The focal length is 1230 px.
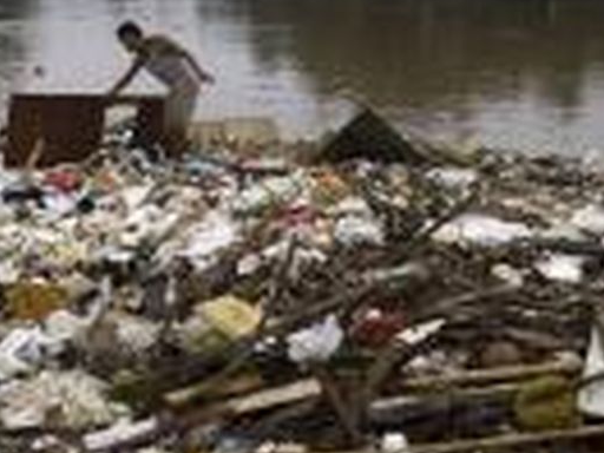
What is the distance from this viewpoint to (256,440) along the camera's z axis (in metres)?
4.95

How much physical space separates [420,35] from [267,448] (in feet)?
106

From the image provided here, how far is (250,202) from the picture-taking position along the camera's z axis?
8.51 m

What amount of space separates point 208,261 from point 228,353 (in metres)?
1.63

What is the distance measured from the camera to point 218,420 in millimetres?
5047

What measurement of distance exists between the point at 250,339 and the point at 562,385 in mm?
1379

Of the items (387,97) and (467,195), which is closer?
(467,195)

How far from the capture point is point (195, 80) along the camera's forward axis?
35.0 ft

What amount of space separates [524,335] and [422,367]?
47 centimetres

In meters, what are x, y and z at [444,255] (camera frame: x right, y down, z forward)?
(0.75, 0.15, 6.47)

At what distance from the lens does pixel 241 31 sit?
4071 centimetres

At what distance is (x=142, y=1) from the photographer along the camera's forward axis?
6960 centimetres

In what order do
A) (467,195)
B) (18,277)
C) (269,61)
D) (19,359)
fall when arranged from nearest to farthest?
(19,359)
(18,277)
(467,195)
(269,61)

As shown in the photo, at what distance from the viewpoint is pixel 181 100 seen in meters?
10.6

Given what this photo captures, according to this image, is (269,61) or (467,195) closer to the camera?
(467,195)

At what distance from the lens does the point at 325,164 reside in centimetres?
1003

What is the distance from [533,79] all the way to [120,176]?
16299 mm

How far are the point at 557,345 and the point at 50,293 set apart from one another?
2823 millimetres

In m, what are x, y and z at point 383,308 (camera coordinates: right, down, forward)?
(0.38, 0.38, 5.65)

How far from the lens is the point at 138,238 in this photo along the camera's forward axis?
7.69m

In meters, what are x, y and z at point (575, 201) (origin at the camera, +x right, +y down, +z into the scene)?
(1.96, -0.18, 8.79)

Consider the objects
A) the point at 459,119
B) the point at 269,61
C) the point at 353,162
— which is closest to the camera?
the point at 353,162
